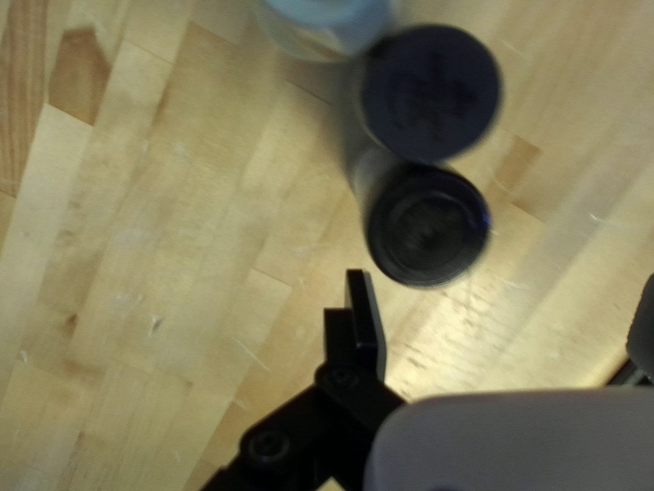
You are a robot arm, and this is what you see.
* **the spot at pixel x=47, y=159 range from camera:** 10.4 in.
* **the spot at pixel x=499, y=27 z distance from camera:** 9.8 in.
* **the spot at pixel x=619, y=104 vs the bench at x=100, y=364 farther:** The bench at x=100, y=364.
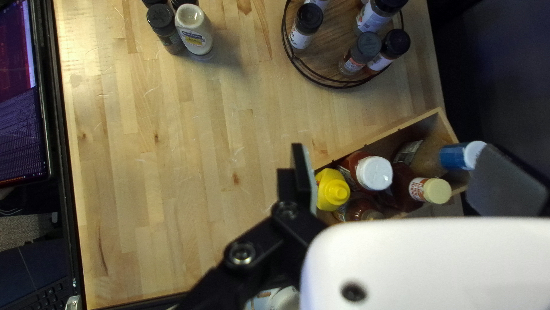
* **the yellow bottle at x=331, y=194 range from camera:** 18.0 in.
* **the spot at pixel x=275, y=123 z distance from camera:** 24.0 in.
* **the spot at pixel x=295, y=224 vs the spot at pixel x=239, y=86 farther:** The spot at pixel x=239, y=86.
